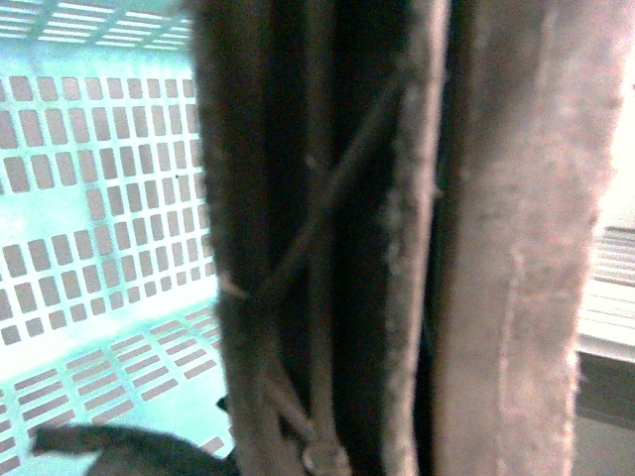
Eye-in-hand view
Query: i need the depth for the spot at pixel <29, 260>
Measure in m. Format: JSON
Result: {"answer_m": 0.246}
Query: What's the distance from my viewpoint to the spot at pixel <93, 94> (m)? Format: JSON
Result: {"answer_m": 0.247}
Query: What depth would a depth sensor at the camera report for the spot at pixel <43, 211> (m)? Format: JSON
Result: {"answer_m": 0.245}
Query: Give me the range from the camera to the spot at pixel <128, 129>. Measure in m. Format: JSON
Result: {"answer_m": 0.266}
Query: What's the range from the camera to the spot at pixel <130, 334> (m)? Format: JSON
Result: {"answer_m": 0.297}
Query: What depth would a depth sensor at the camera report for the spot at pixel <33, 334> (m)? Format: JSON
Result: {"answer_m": 0.257}
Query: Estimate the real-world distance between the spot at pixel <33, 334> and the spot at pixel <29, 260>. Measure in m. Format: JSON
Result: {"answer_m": 0.051}
